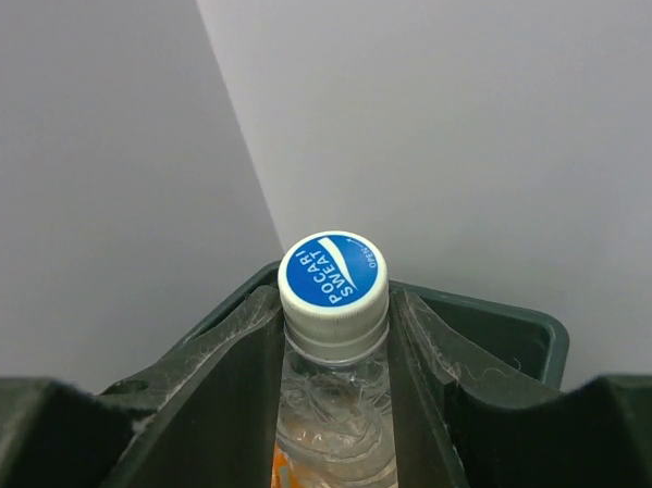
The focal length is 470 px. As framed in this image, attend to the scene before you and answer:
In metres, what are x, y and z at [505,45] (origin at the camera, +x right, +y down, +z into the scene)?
(0.111, -0.123, 0.286)

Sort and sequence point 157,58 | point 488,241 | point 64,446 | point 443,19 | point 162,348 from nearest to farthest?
point 64,446 < point 443,19 < point 488,241 < point 157,58 < point 162,348

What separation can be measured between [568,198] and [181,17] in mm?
373

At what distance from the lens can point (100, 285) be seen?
445 mm

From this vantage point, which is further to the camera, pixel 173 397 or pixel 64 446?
pixel 173 397

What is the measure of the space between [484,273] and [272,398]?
1.049 ft

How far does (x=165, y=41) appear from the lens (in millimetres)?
436

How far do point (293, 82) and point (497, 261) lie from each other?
24.1 centimetres

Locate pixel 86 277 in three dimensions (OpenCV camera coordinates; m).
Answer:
(-0.216, 0.031, 0.434)

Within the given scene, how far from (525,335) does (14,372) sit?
16.25 inches

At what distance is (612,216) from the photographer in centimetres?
29.9

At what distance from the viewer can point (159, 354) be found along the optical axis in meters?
0.508

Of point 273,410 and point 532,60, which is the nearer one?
point 273,410

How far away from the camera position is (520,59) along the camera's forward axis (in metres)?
0.284

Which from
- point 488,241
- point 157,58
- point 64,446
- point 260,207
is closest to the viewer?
point 64,446

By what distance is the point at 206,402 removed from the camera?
6.8 cm

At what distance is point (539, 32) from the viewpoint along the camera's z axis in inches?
10.60

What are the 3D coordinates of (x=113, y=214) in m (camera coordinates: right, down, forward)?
(-0.193, -0.027, 0.436)

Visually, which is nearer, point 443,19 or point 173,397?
point 173,397

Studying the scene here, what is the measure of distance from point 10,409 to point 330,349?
9.6 cm

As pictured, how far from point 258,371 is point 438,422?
0.141 feet

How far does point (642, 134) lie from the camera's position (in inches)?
10.30

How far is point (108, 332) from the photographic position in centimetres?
46.2
